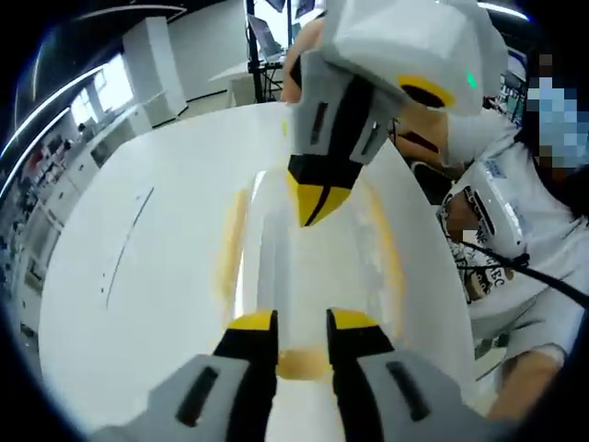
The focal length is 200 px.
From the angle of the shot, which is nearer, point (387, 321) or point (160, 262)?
point (387, 321)

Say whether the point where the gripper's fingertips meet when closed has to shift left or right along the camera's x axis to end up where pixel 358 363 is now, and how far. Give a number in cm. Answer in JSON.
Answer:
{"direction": "right", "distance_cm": 2.2}

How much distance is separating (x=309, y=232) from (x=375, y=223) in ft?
0.311

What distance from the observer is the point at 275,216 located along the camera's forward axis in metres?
0.282

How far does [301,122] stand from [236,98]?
2.573 metres

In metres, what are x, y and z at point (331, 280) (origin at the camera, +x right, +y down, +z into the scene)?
(0.038, 0.070, 0.218)

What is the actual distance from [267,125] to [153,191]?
1.123ft

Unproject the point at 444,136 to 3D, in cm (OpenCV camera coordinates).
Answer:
(24.2, -14.1, 23.6)

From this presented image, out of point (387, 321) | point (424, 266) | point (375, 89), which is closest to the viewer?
point (375, 89)

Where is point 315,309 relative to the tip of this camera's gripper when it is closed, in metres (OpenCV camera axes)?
(0.020, 0.047, 0.073)

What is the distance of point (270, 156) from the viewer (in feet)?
1.256

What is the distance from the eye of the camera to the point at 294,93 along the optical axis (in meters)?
0.104

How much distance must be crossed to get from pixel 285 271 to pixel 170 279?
0.555 ft

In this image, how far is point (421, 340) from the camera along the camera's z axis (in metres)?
0.158

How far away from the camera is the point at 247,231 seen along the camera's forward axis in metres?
0.269

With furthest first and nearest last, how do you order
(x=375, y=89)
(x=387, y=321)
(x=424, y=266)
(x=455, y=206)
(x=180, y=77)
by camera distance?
(x=180, y=77), (x=455, y=206), (x=424, y=266), (x=387, y=321), (x=375, y=89)

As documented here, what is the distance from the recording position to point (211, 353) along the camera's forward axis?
0.166 metres

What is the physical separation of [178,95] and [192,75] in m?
0.670

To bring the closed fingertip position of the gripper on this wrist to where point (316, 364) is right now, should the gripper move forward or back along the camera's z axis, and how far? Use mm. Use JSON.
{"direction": "forward", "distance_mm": 35}

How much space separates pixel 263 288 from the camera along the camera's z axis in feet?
0.711

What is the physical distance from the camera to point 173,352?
0.526 ft

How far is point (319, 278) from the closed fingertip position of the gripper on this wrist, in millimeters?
101

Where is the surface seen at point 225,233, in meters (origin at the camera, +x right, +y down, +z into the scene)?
(-0.107, 0.018, 0.267)

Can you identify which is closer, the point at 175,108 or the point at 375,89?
the point at 375,89

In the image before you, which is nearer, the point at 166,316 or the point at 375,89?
the point at 375,89

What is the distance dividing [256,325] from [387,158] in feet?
1.280

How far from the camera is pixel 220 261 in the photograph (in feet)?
0.793
